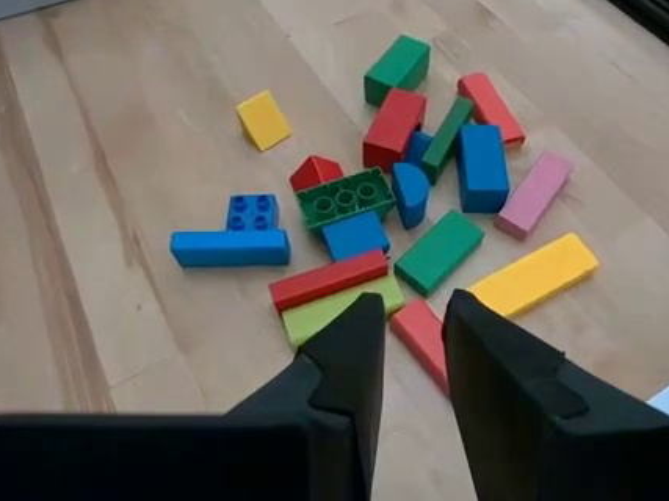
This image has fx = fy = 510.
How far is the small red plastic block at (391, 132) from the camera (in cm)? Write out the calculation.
Physical size ≈ 6.9 cm
Edge pixels: (373, 167), (413, 92)
Size in the image = √((413 − 373)² + (167 − 92)²) = 85 px
Depth = focal length × physical size ÷ size in the image = 510 × 6.9 ÷ 85 = 41.4 cm
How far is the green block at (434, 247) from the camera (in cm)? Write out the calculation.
Physical size ≈ 3.1 cm
Edge pixels: (423, 236), (455, 268)
Size in the image = √((455 − 423)² + (268 − 236)²) = 45 px
Depth = focal length × physical size ÷ size in the image = 510 × 3.1 ÷ 45 = 35.1 cm
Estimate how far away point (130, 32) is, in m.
0.483
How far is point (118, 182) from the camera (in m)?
0.389
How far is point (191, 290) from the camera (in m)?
0.341
